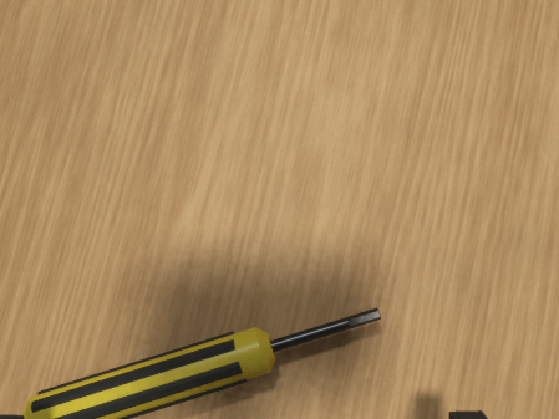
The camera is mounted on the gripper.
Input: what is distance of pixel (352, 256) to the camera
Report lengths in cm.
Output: 19 cm
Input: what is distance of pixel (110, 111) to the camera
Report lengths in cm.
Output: 20 cm
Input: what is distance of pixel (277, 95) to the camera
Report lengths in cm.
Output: 20 cm
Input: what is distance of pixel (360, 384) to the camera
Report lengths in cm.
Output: 18 cm
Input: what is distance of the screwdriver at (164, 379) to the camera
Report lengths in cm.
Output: 17 cm
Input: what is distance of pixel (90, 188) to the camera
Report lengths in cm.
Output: 19 cm
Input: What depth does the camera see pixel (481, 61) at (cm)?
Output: 20 cm
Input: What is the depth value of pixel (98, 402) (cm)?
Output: 17 cm
